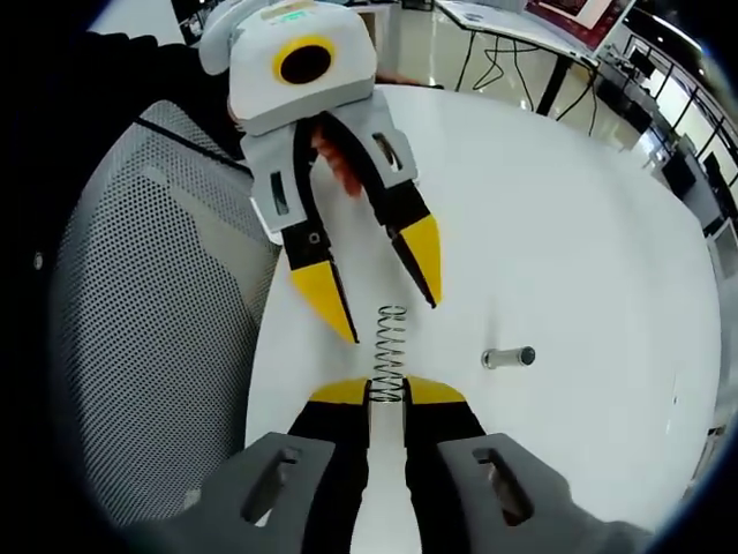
Input: Pixel [367, 95] — depth? Round it. Reply in plain English.
Output: Relative to the camera, pixel [367, 95] sits at a depth of 11 centimeters.
Input: Which one is deeper in the image, pixel [362, 133] or pixel [182, 254]? Reply in plain English.
Output: Of the two, pixel [182, 254] and pixel [362, 133], the farther is pixel [182, 254].
Input: distance camera pixel [190, 330]
Round it. Reply in plain English.
Output: Pixel [190, 330] has a depth from the camera of 15 centimeters.
Input: Estimate the camera's range to pixel [518, 351]. Round it. Reply in plain English.
Output: The scene depth at pixel [518, 351] is 12 centimeters.
Input: Can you tell how far pixel [466, 229] is from the camera? Round it. Reply in plain English.
Output: Relative to the camera, pixel [466, 229] sits at a depth of 21 centimeters.
